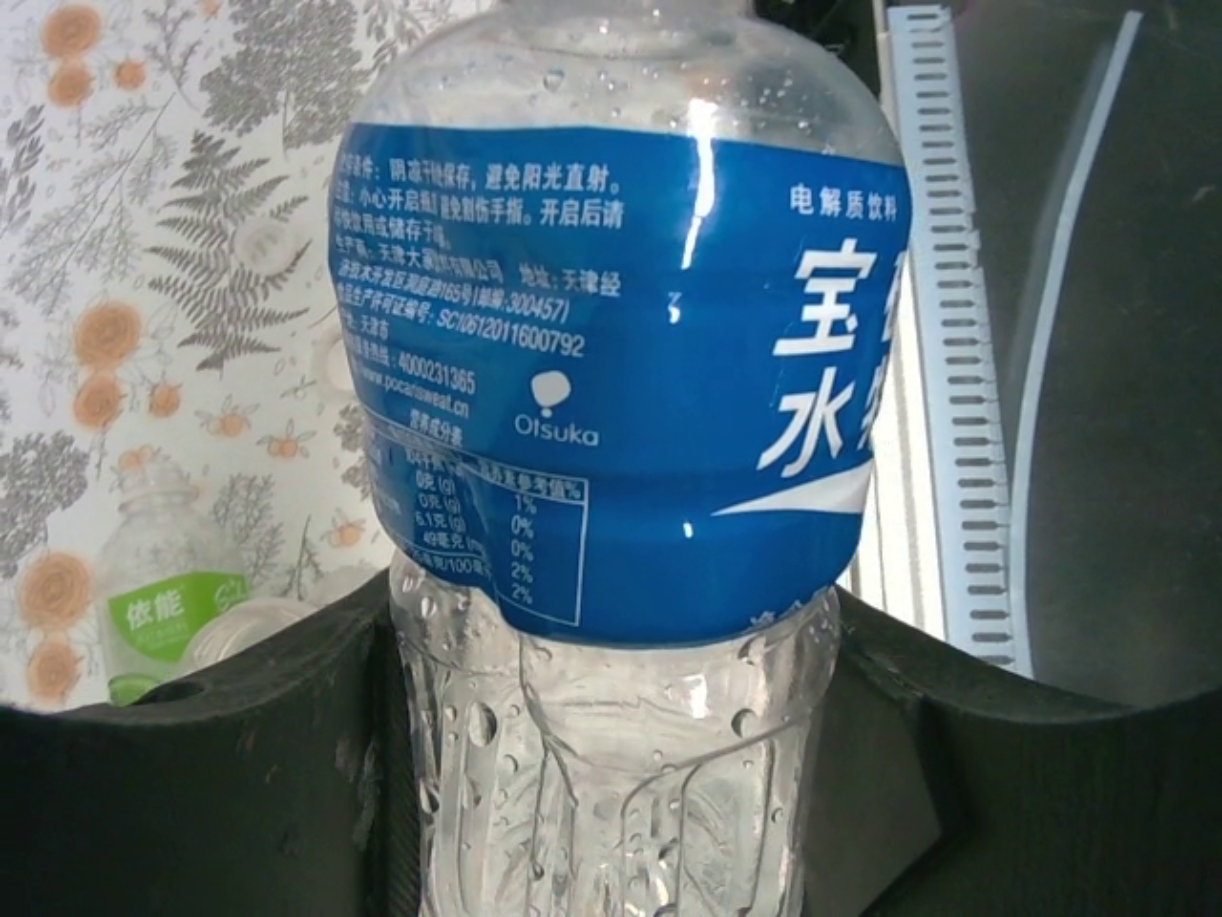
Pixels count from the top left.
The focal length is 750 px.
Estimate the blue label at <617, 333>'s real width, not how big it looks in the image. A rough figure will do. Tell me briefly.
0.06 meters or so.
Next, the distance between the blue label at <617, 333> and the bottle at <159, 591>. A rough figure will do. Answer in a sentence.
It's about 0.35 meters.
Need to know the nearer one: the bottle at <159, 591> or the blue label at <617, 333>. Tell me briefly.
The blue label.
